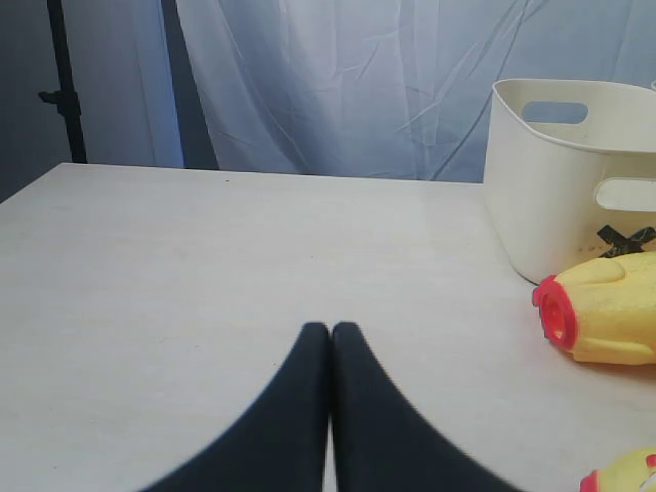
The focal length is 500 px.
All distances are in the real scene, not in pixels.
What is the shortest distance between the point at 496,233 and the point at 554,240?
121mm

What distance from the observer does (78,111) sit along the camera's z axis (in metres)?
0.802

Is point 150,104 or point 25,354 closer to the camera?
point 25,354

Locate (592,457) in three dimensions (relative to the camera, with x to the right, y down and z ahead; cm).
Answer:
(16.5, 14.5, 31.5)

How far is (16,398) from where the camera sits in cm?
34.9

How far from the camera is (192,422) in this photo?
33.3 centimetres

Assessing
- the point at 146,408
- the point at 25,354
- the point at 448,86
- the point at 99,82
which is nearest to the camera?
the point at 146,408

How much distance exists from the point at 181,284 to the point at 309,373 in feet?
1.317

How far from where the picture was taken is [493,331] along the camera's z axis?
417mm

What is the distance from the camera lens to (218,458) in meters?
0.065

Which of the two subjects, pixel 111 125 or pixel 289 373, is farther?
pixel 111 125

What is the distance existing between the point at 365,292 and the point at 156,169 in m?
0.393

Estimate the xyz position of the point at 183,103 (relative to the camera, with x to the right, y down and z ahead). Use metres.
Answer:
(-0.282, -0.236, 1.000)

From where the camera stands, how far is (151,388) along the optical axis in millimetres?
358

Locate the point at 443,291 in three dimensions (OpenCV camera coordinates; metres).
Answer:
(0.107, 0.063, 0.464)

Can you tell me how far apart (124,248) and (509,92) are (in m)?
0.473

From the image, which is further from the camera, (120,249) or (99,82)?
(99,82)

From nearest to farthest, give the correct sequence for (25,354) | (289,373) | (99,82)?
(289,373) → (25,354) → (99,82)

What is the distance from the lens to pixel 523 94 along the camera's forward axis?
0.614 metres

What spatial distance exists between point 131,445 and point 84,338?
11.9 cm

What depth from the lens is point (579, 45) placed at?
0.737 metres

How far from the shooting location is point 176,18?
896 mm

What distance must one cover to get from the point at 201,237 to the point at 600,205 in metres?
0.381
